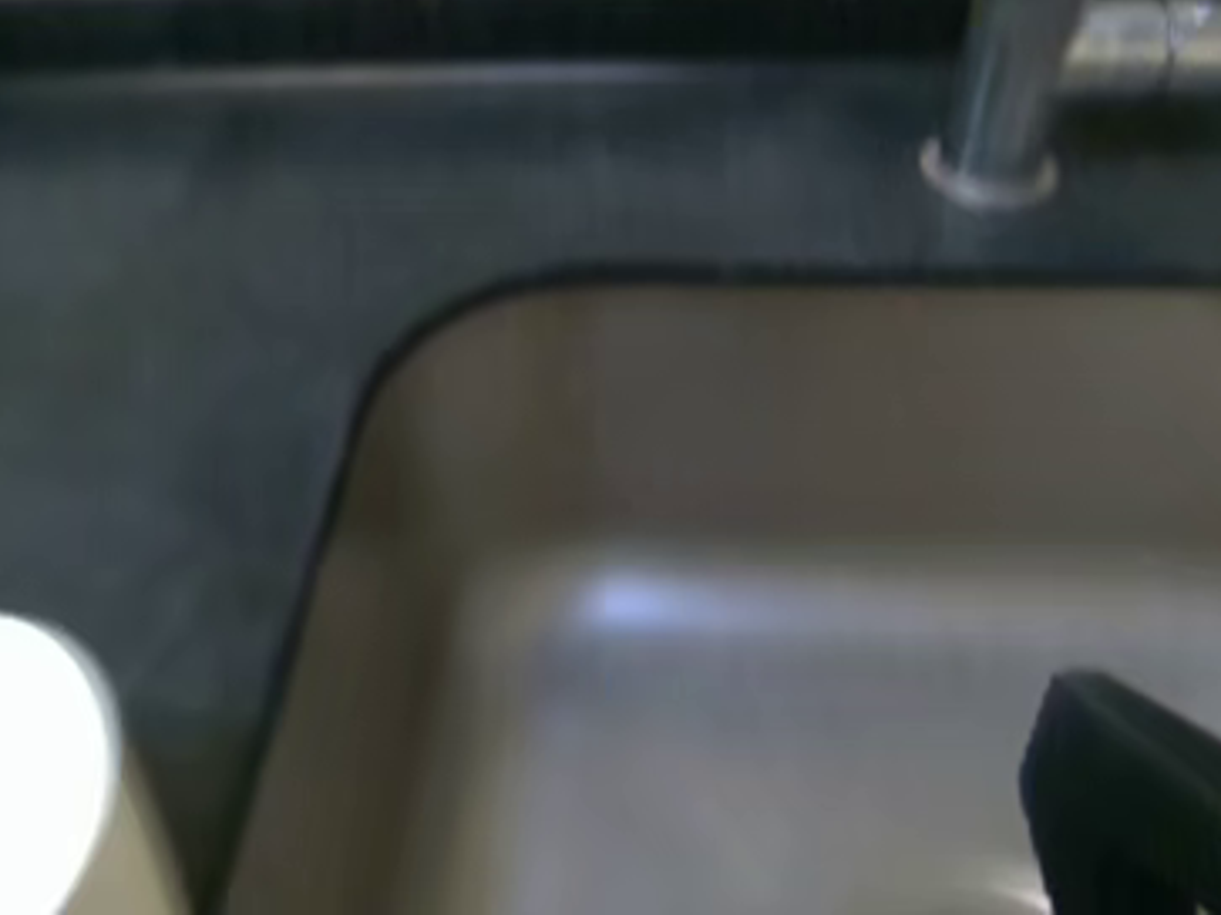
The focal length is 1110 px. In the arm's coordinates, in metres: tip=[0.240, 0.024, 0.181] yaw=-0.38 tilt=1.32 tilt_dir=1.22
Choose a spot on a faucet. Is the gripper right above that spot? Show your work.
Faucet: pixel (1061, 42)
Spot straight below the gripper: below the image
Error right in the image ≈ 0.174 m
Error up in the image ≈ 0.290 m
Image right, in the arm's axes = (cos(yaw), sin(yaw)) = (cos(-0.38), sin(-0.38)) = (0.929, -0.371)
Image up, in the arm's axes = (-sin(yaw), cos(yaw)) = (0.371, 0.929)
Move = error right * image right + error up * image up = 0.174 * (0.929, -0.371) + 0.290 * (0.371, 0.929) = (0.269, 0.205) m
New position = tip + move = (0.240, 0.024) + (0.269, 0.205) = (0.509, 0.229) m
Length of the move = sqrt(0.269^2 + 0.205^2) = 0.338 m
Lined up (within 0.02 m)? 0.338 >= 0.02, so no
